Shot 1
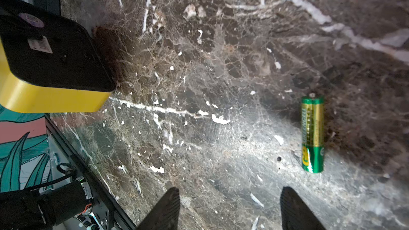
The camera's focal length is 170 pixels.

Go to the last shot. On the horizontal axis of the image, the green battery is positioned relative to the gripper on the right.
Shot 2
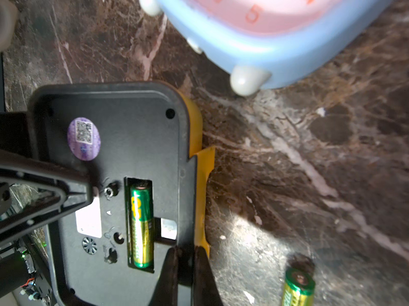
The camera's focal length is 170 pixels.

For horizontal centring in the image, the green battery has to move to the left.
